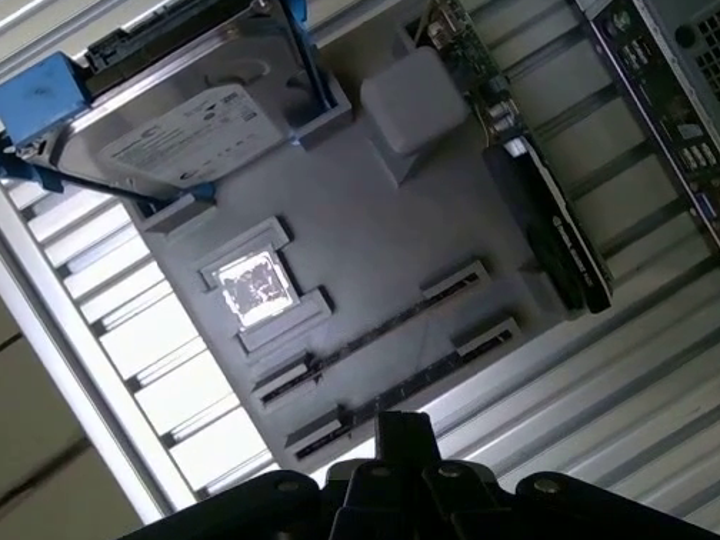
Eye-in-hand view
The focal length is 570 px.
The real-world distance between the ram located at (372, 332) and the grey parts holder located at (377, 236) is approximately 5 centimetres.
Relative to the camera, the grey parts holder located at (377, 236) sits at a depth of 32 centimetres.
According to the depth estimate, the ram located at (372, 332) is 32 centimetres from the camera.
